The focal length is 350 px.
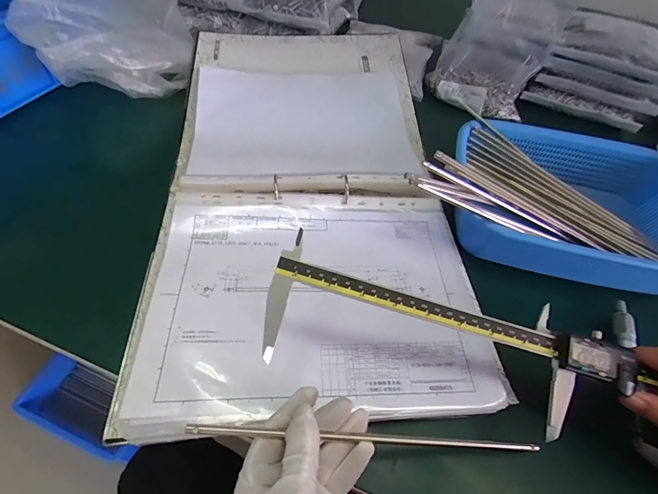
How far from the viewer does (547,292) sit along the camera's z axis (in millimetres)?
403

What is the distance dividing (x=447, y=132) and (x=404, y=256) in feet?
1.087

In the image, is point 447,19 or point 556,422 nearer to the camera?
point 556,422

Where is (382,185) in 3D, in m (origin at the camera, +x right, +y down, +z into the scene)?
(0.067, -0.077, 0.438)

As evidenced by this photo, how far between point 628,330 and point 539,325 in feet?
0.494

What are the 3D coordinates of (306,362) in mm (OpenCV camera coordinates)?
(-20, 99, 302)

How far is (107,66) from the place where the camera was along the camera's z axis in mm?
478

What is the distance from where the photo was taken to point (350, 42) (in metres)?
0.591

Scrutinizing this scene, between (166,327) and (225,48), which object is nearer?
(166,327)

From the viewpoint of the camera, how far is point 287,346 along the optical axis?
0.306 meters

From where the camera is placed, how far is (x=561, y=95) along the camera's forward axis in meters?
0.588

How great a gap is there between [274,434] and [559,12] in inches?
26.78

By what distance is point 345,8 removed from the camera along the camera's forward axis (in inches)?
28.31

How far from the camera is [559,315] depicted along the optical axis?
40.2 centimetres

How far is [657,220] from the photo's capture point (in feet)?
1.446

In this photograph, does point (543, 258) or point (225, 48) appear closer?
point (543, 258)

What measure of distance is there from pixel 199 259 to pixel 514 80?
1.871 ft

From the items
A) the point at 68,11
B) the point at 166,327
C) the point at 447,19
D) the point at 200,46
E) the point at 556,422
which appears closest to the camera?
the point at 556,422

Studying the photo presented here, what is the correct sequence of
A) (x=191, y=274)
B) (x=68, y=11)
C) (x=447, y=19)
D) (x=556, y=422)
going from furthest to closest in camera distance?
(x=447, y=19) > (x=68, y=11) > (x=191, y=274) > (x=556, y=422)

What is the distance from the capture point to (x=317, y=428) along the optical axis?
236 millimetres

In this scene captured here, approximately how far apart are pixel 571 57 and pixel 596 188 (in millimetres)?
215

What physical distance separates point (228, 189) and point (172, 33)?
0.336 metres

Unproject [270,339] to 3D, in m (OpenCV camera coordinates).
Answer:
(-0.040, 0.064, 0.242)
